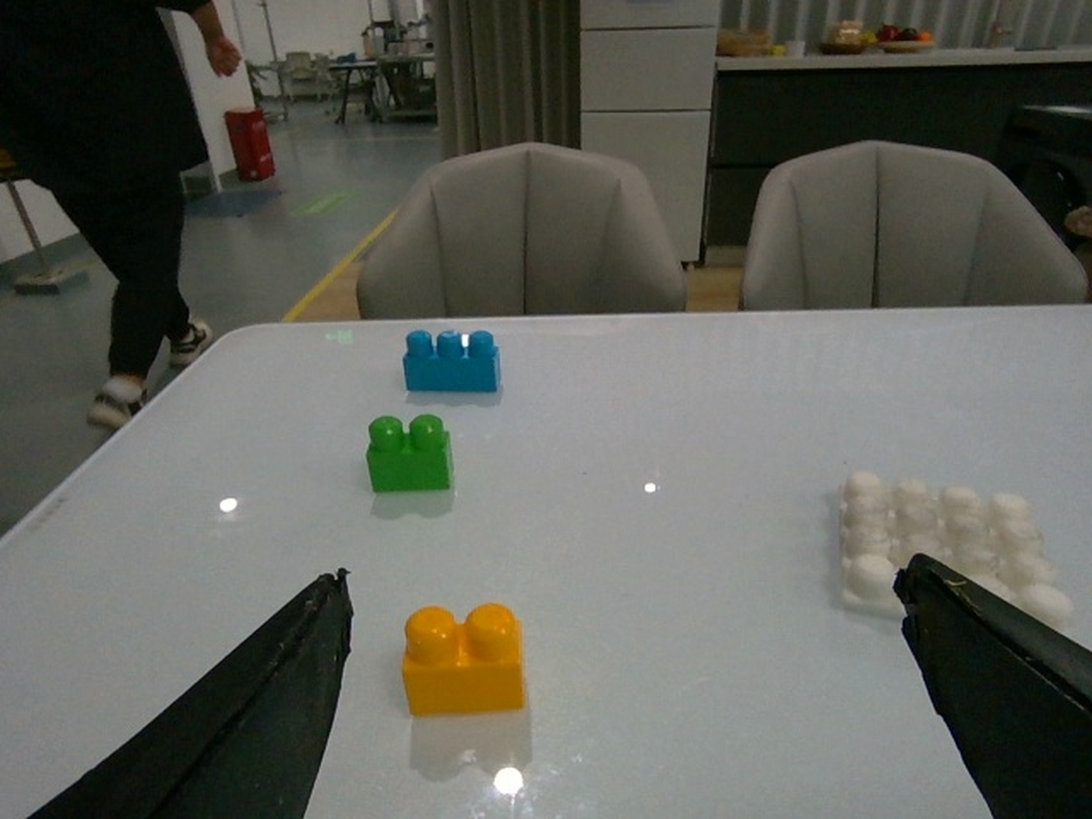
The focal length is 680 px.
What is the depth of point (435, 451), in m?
0.538
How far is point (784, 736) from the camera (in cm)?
35.9
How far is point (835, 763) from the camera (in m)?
0.344
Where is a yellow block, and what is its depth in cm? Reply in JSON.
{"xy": [466, 657], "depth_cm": 35.7}
